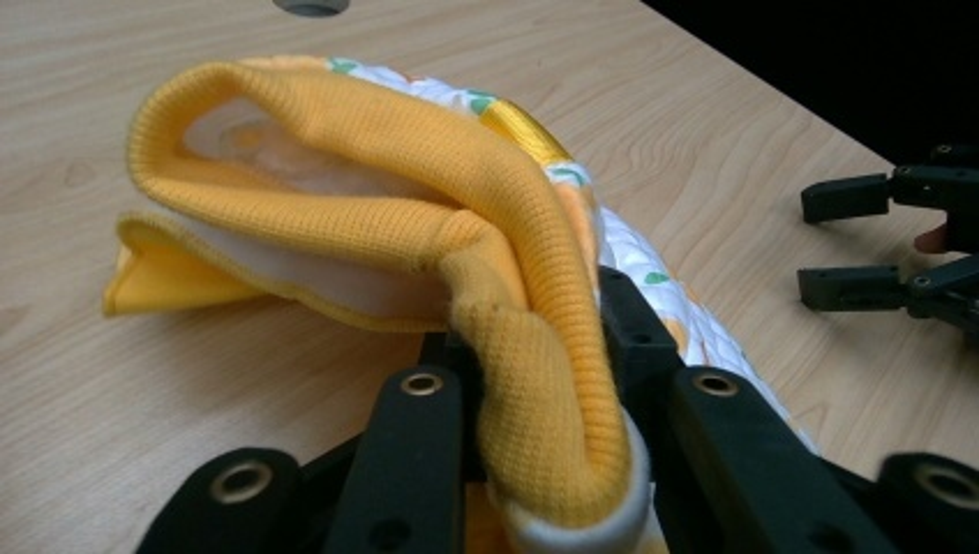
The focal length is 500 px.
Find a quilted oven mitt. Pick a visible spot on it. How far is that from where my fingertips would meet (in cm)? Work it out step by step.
Where the fingertips would meet: at (532, 310), depth ≈ 11.4 cm
Quilted oven mitt: at (361, 190), depth ≈ 10.5 cm
Ahead = object depth - fingertip depth = 10.5 - 11.4 = -0.9 cm
Right of the fingertips ≈ -3.6 cm
Down from the fingertips ≈ -2.6 cm
Distance = √(ahead² + right² + down²) = √((-0.9)² + (-3.6)² + (-2.6)²) = 4.5 cm
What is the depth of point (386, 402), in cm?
7.0
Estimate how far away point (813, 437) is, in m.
0.212
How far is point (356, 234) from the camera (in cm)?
9.0
